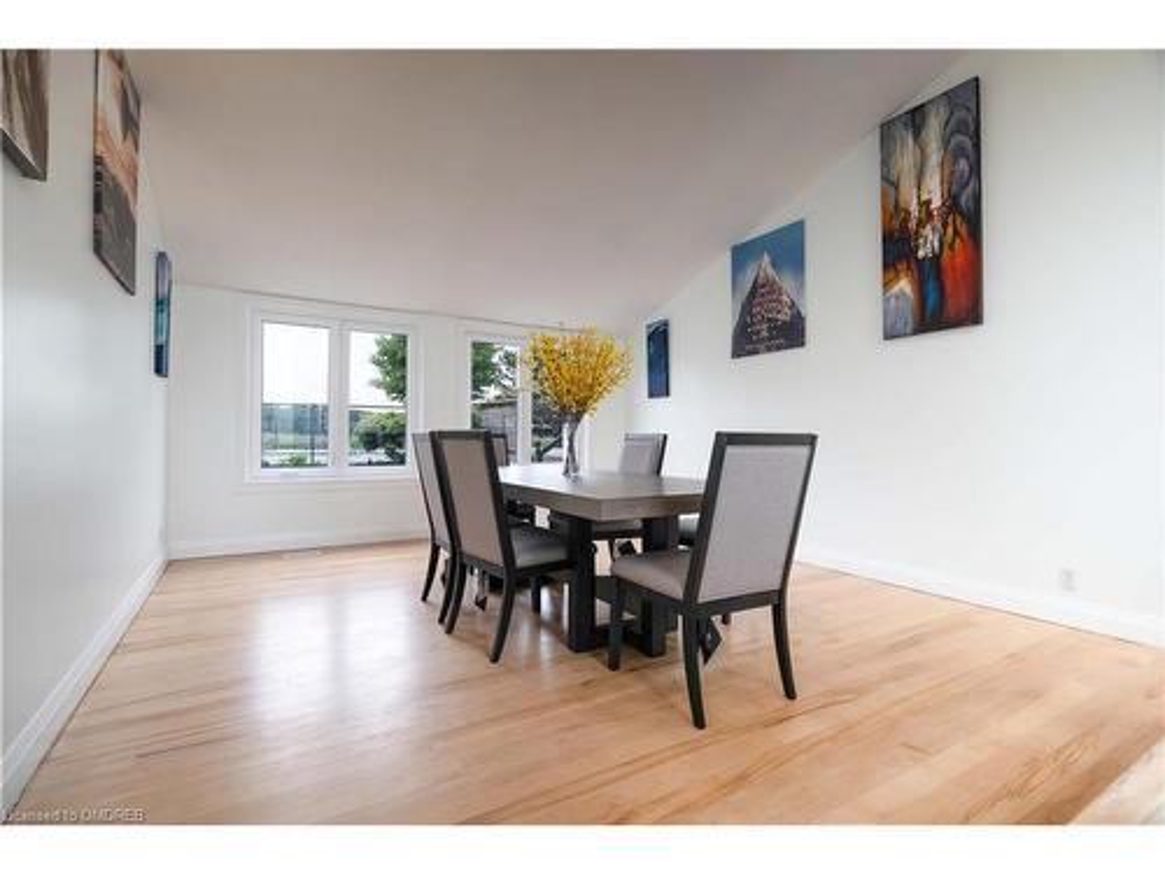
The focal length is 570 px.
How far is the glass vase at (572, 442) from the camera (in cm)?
317.0
